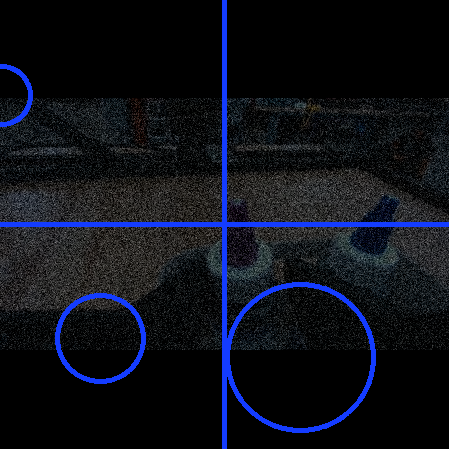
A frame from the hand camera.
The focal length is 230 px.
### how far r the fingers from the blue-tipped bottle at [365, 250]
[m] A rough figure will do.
0.05

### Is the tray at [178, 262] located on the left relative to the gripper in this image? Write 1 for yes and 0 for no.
1

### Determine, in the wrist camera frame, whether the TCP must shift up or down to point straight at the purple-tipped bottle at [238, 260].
up

